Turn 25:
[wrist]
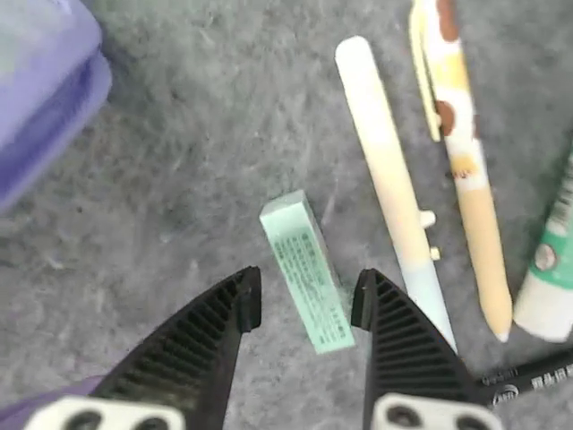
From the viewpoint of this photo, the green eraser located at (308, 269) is one hundred forty millimetres away.
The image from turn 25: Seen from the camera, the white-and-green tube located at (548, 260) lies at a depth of one hundred forty-six millimetres.
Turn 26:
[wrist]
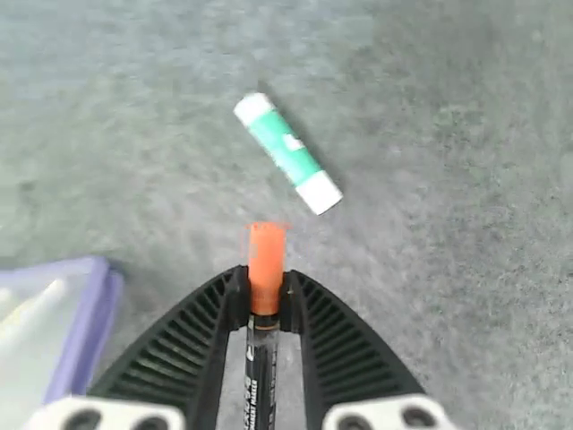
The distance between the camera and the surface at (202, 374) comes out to eighty-seven millimetres.
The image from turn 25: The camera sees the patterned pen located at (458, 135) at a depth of one hundred thirty-five millimetres.
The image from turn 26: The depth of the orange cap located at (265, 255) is one hundred twenty-three millimetres.
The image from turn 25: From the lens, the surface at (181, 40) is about one hundred thirty-three millimetres away.
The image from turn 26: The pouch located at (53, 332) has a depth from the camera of two hundred eighty-three millimetres.
